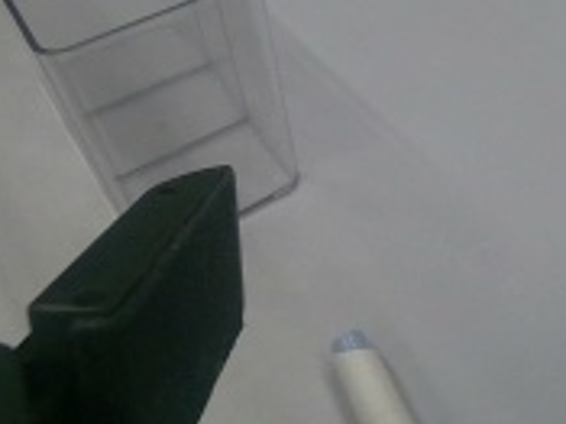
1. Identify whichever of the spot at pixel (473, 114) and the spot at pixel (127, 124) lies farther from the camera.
The spot at pixel (473, 114)
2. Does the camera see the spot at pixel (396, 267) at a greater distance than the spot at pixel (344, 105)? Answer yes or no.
No
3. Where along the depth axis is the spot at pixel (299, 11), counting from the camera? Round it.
Around 33cm
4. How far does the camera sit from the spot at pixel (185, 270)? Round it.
Around 8cm
